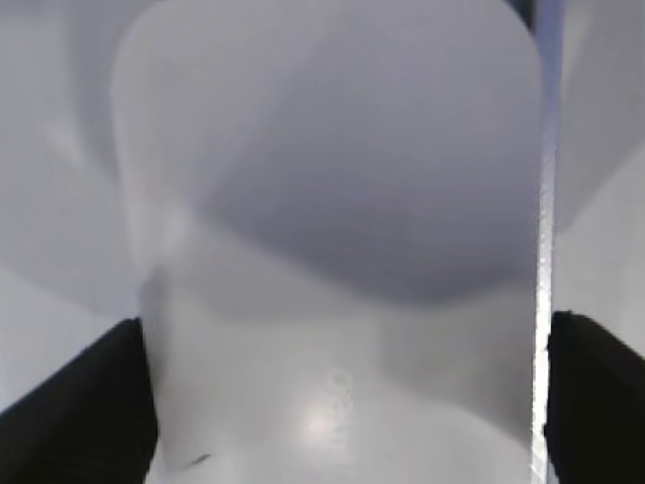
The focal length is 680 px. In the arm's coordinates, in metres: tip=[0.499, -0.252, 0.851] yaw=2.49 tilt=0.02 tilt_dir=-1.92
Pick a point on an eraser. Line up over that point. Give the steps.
Eraser: pixel (332, 228)
Going straight down, the gripper lands at: (349, 359)
Gap right in the picture ≈ -0.002 m
Gap up in the picture ≈ 0.030 m
Picture right, in the arm's axes = (cos(yaw), sin(yaw)) = (cos(2.49), sin(2.49)) = (-0.795, 0.606)
Picture up, in the arm's axes = (-sin(yaw), cos(yaw)) = (-0.606, -0.795)
Move = gap right · picture right + gap up · picture up = -0.002 · (-0.795, 0.606) + 0.030 · (-0.606, -0.795) = (-0.017, -0.025) m
Target = tip + move = (0.499, -0.252) + (-0.017, -0.025) = (0.482, -0.277) m
Distance to move = √((-0.017)² + (-0.025)²) = 0.030 m
Lined up to begin with (within 0.02 m)? 0.030 ≥ 0.02, so no
